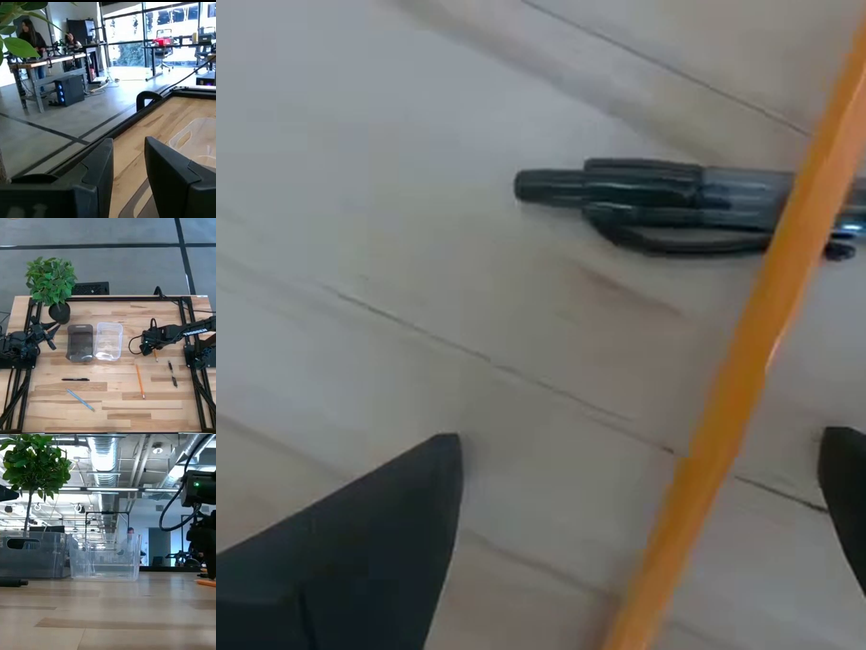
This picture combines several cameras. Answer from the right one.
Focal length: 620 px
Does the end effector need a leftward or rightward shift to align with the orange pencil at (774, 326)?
Right, judging by the image.
